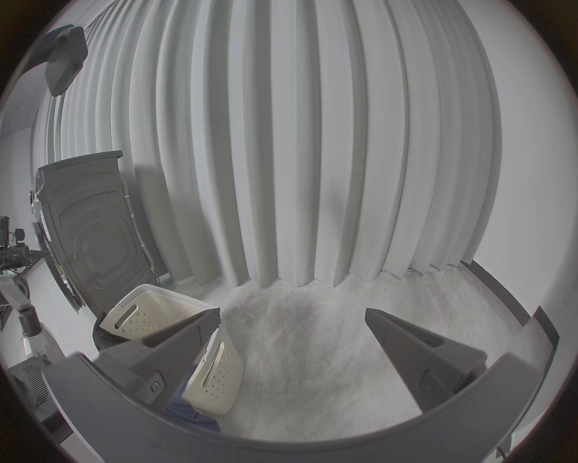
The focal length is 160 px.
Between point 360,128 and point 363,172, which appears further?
point 363,172

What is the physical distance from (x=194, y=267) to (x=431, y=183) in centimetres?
133.1

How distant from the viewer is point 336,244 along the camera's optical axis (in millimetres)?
735

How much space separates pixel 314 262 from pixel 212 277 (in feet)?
2.066

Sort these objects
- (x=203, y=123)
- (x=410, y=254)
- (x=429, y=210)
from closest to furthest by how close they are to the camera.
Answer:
1. (x=203, y=123)
2. (x=429, y=210)
3. (x=410, y=254)

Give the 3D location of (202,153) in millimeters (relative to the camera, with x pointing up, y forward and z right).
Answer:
(326, 568, -363)

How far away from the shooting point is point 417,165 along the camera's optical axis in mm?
596

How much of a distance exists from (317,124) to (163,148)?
26.94 inches

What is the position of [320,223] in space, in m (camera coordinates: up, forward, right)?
(0.040, 0.756, 0.152)

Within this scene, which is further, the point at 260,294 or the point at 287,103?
the point at 260,294

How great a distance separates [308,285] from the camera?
0.894 m

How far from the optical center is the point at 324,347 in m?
0.545

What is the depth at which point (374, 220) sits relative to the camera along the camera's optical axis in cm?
72.6

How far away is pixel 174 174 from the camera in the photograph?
608 mm

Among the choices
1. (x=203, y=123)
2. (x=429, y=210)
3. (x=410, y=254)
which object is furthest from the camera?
(x=410, y=254)

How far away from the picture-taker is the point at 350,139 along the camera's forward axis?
531mm

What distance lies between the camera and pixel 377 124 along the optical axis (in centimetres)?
55.0

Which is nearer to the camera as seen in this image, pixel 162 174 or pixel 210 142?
pixel 210 142

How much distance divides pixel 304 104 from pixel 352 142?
0.235m

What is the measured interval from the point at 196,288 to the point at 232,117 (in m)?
0.948

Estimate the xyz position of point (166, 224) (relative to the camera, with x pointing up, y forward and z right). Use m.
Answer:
(0.038, 0.751, -0.699)

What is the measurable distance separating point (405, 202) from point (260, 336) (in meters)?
0.952

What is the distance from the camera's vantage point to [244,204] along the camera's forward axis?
68.5 cm
